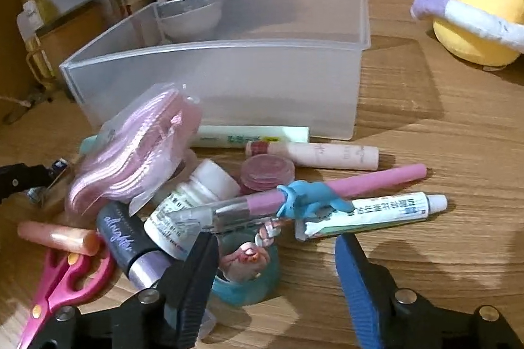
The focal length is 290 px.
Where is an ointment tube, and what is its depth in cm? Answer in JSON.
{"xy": [375, 216], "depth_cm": 14.2}
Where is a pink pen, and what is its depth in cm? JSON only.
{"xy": [352, 182], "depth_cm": 15.8}
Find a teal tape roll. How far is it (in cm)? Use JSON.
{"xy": [249, 280], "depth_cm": 12.2}
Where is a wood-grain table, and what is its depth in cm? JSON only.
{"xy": [445, 280], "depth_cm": 12.2}
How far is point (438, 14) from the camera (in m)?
0.223
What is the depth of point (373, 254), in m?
0.140
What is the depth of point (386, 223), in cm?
14.2
